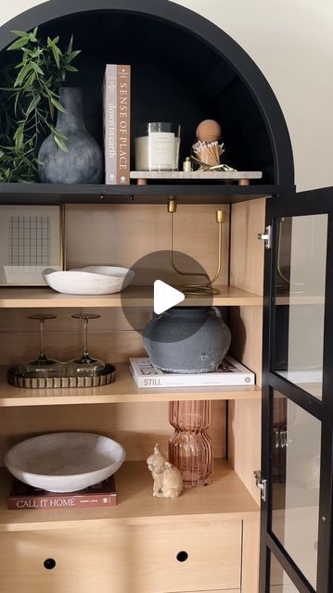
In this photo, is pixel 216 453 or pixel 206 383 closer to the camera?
pixel 206 383

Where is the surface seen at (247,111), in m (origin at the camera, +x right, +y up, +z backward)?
(0.18, 0.41, -1.46)

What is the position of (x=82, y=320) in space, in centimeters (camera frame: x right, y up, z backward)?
(-22, -6, -171)

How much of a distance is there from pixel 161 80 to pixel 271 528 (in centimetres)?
107

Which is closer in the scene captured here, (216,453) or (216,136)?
(216,136)

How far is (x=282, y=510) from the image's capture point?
4.47ft

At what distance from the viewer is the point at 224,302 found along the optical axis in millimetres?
1419

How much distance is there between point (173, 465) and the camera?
164cm

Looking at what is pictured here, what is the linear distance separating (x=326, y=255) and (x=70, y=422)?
2.94ft

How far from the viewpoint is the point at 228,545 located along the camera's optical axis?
153 cm

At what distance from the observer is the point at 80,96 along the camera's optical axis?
142 centimetres

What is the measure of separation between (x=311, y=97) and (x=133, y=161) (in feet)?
1.83

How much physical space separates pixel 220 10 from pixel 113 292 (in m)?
0.81

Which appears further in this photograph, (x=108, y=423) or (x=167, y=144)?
(x=108, y=423)

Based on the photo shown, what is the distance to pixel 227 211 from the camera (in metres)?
1.73

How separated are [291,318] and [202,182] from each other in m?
0.38

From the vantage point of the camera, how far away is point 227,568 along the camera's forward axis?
1.54 meters

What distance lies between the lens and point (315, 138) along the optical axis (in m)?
1.80

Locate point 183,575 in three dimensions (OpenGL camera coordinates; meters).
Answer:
(0.04, -0.65, -1.53)

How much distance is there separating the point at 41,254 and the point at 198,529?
76 centimetres

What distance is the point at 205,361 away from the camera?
4.91ft
